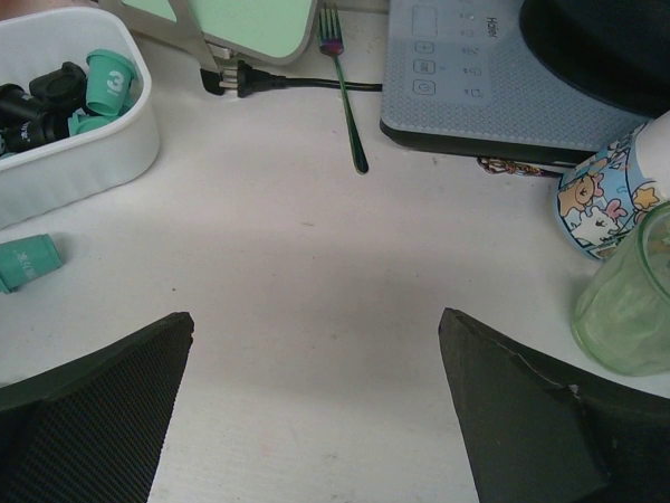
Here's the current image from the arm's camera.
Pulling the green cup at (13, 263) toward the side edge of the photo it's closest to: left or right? left
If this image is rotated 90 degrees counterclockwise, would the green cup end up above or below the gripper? below
